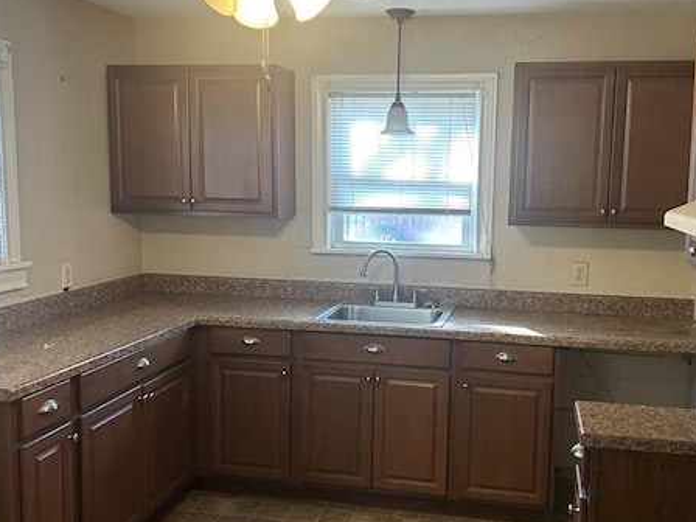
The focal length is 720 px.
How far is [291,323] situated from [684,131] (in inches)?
76.4

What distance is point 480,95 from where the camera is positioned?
11.6 feet

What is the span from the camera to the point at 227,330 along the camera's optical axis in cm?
338

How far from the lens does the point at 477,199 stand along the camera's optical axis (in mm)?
3603

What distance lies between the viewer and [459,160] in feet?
11.9

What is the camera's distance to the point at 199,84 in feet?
11.7

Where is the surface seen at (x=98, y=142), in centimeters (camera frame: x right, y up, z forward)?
(-123, 59, 367)

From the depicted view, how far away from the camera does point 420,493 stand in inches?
128

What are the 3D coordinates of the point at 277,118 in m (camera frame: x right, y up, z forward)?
(-0.34, 0.69, 3.55)

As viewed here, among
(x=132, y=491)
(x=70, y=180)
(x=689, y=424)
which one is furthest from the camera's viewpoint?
(x=70, y=180)

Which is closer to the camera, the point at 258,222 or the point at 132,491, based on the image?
the point at 132,491

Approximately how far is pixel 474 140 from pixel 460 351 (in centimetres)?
112

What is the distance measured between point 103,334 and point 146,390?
0.29 metres

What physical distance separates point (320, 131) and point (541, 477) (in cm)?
202

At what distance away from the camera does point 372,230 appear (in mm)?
3812

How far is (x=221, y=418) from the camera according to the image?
11.3 ft

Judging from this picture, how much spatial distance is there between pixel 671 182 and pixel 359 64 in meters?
1.63

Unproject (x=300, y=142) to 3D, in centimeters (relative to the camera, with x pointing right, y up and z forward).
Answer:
(-24, 62, 379)

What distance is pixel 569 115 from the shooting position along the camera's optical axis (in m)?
3.18

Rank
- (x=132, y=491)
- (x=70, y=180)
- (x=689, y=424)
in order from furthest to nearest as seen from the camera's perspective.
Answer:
(x=70, y=180), (x=132, y=491), (x=689, y=424)

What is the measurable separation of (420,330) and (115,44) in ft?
7.07

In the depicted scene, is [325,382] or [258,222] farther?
[258,222]
